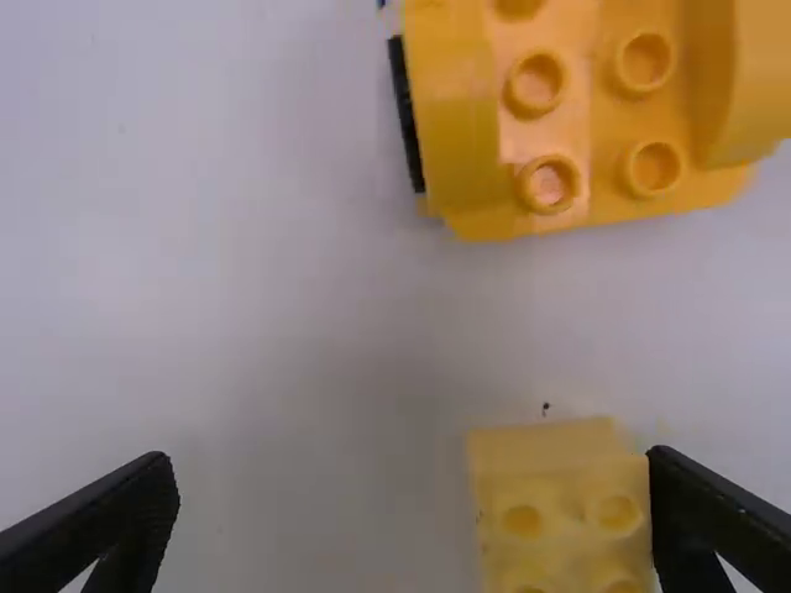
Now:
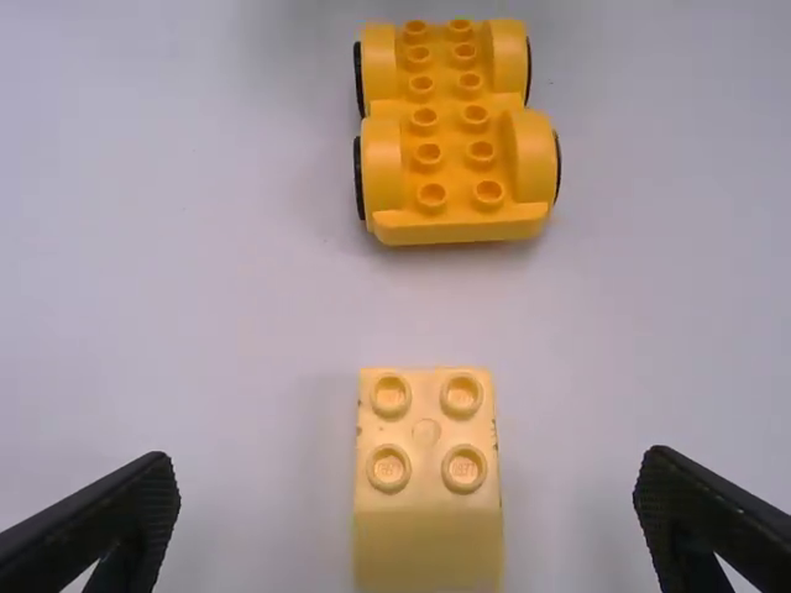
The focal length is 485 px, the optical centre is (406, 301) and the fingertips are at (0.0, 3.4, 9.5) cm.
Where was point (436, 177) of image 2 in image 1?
[551, 125]
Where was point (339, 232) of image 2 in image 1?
[381, 194]
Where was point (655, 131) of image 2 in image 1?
out of view
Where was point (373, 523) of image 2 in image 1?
out of view
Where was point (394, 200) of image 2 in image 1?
[480, 192]
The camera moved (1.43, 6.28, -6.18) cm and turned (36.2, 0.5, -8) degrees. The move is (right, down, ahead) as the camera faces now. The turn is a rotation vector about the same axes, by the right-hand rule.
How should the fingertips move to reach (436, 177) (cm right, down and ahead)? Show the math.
In image 1: (551, 125)
Lens distortion: small
With the camera's turn undone = (551, 125) rotated by (-36.2, -0.5, 8) degrees = (546, 463)
Parallax in y = 463 - 177 = 286 px
Pixels from centre = 463 - 301 = 162 px
Depth = (focal length × move down - pixels from centre × move ahead) / parallax = (485 × 6.28 - 162 × (-6.18)) / 286 = (3045.8 - (-1001.16)) / 286 = 4046.96 / 286 = 14.2 cm
Right of the camera = (x - centre x) × depth / focal length = (436 - 406) × 14.2 / 485 = 0.9 cm
Down from the camera = (y - centre y) × depth / focal length = (177 - 301) × 14.2 / 485 = -3.6 cm
Offset = (right, down, depth) - fingertips = (0.9, -3.6, 14.2) - (0.0, 3.4, 9.5) = (0.9, -7.0, 4.7) cm
Would closing now pinch that exact spot? no
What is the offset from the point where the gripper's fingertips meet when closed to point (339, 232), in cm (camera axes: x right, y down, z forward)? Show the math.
In image 1: (381, 194)
Lens distortion: small
With the camera's turn undone = (381, 194) rotated by (-36.2, -0.5, 8) degrees = (368, 510)
Parallax in y = 510 - 232 = 278 px
Pixels from centre = 510 - 301 = 209 px
Depth = (focal length × move down - pixels from centre × move ahead) / parallax = (485 × 6.28 - 209 × (-6.18)) / 278 = (3045.8 - (-1291.62)) / 278 = 4337.42 / 278 = 15.6 cm
Right of the camera = (x - centre x) × depth / focal length = (339 - 406) × 15.6 / 485 = -2.2 cm
Down from the camera = (y - centre y) × depth / focal length = (232 - 301) × 15.6 / 485 = -2.2 cm
Offset = (right, down, depth) - fingertips = (-2.2, -2.2, 15.6) - (0.0, 3.4, 9.5) = (-2.2, -5.6, 6.1) cm
Would closing now pinch that exact spot? no
